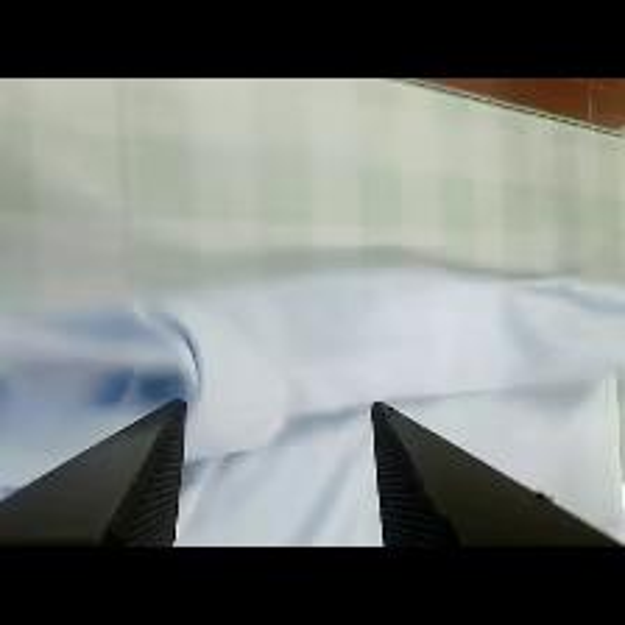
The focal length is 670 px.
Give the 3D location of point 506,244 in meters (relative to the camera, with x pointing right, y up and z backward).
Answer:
(0.159, 0.059, -0.495)

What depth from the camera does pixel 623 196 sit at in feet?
1.985

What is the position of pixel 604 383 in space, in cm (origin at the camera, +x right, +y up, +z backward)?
(26.8, -5.2, -57.5)

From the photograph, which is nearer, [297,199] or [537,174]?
[297,199]

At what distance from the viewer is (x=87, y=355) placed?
0.969ft

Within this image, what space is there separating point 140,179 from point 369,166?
15.5cm

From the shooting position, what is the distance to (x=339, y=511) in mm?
389

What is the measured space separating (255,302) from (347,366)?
0.245 ft

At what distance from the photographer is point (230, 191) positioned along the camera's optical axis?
1.137 ft

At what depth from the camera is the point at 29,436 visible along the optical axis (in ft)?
0.905

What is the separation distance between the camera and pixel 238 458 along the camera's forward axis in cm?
34.2

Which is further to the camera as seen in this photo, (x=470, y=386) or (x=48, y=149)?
(x=470, y=386)

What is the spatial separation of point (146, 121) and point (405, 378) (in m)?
0.219

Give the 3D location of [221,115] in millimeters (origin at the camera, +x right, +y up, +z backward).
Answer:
(-36, 107, -345)

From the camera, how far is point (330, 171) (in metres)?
0.391

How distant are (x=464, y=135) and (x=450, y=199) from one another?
50 mm

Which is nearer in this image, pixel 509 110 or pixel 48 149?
pixel 48 149

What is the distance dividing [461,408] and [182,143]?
10.32 inches

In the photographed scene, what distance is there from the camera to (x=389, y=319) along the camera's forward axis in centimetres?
41.5

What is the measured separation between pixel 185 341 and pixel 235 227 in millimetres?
66

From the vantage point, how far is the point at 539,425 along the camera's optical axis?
51.7 centimetres
